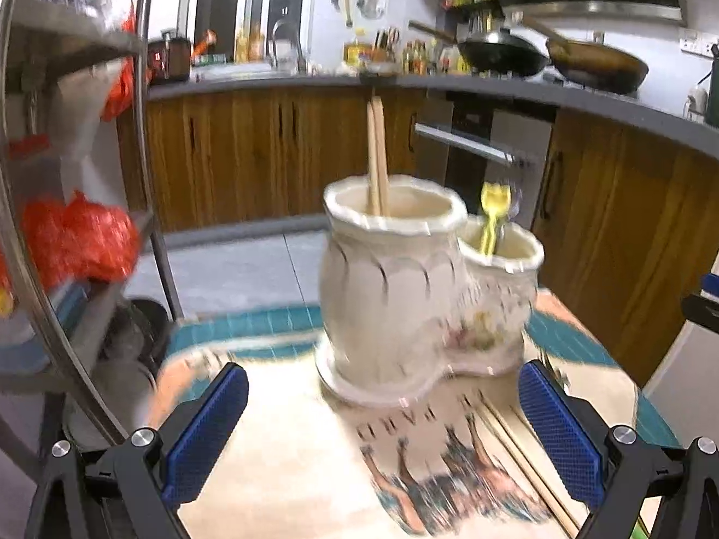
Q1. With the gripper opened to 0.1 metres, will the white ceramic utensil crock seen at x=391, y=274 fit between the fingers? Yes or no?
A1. yes

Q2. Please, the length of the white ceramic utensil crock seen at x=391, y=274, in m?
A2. 0.165

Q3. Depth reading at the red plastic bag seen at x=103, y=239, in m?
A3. 0.427

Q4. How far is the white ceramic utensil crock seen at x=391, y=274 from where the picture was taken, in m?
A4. 0.179

